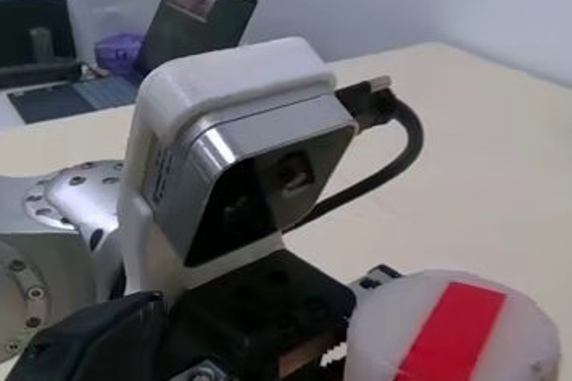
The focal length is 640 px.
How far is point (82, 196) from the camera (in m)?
0.213
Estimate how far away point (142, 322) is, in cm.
9.6
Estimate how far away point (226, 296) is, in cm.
16.5
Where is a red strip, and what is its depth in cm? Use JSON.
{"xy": [434, 375], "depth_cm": 10.3}
